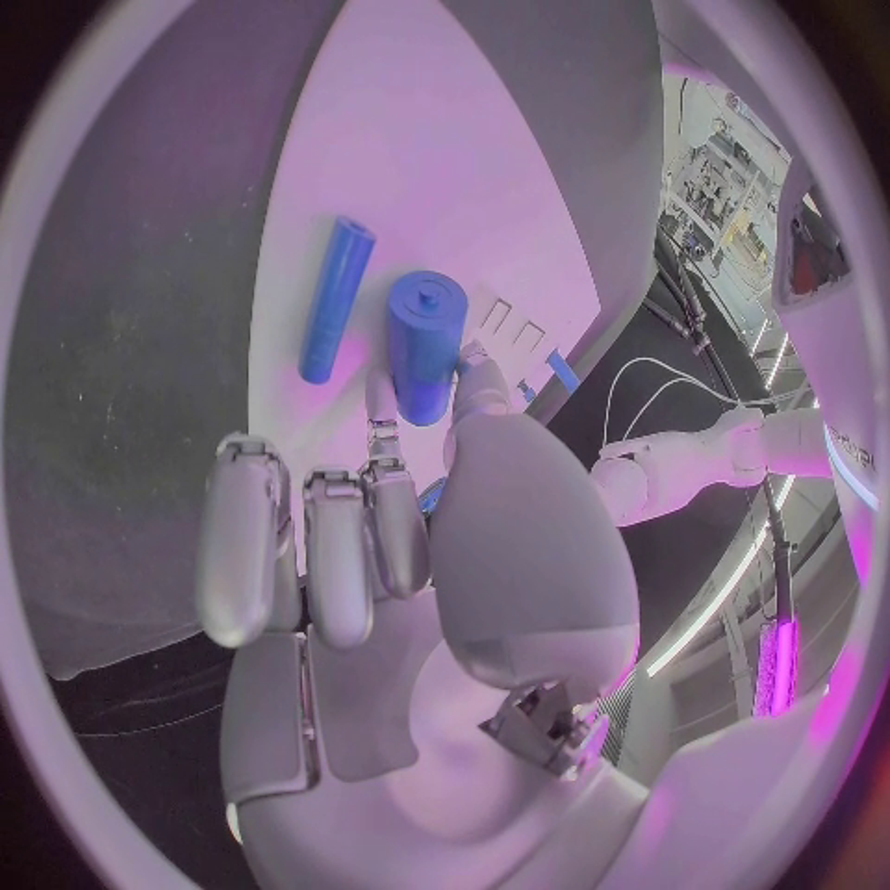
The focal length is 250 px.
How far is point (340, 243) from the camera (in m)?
0.063
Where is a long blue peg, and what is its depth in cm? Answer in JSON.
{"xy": [334, 299], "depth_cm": 7.2}
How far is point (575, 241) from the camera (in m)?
0.152
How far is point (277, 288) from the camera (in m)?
0.069
